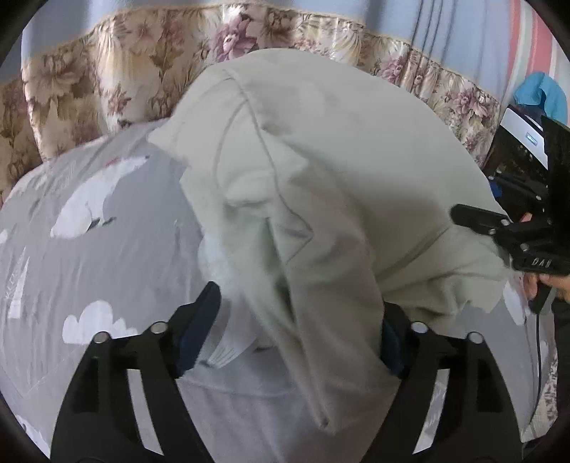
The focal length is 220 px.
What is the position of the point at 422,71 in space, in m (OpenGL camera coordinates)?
(0.435, 0.501, -0.459)

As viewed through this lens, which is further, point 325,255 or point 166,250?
point 166,250

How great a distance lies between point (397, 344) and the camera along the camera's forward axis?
2.50 inches

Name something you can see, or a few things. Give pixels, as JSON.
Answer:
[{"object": "grey printed bedsheet", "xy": [89, 256]}, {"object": "pale garment", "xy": [321, 199]}]

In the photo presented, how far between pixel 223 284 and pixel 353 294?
0.306 feet

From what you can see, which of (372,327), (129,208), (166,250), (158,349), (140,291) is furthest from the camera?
(129,208)

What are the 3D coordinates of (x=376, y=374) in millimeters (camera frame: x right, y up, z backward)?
(36, -58, -68)

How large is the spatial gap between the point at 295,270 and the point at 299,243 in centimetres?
1.1

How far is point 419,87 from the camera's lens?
51.2 centimetres

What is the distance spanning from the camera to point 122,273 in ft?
0.46

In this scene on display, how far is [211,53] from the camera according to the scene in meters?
0.34

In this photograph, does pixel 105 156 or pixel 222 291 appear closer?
pixel 222 291

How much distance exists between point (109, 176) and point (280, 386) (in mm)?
298

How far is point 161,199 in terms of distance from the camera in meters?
0.20

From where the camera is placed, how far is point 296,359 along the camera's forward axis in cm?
8.7

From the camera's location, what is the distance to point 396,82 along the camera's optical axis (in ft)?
1.52

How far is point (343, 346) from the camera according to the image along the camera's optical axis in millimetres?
75

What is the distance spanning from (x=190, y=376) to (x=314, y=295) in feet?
0.32
